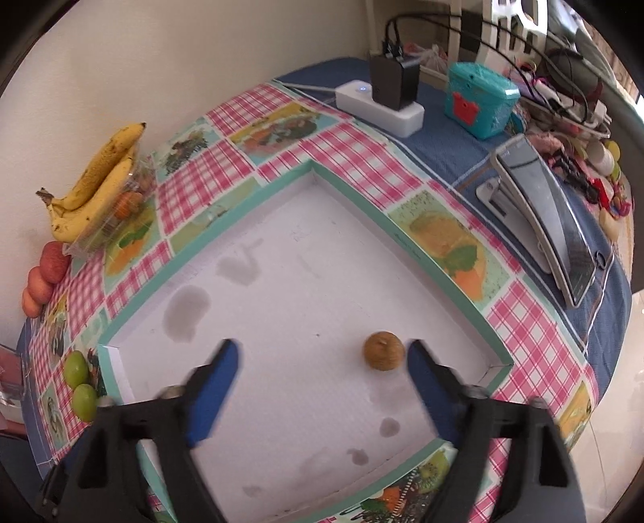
Give me the depth of the spot at (490, 163).
Close to 21.2 cm.

Camera-to-spot at (208, 139) range?
That's 30.3 cm.

Which is at less depth: the spot at (348, 159) or the spot at (290, 260)?
The spot at (290, 260) is in front.

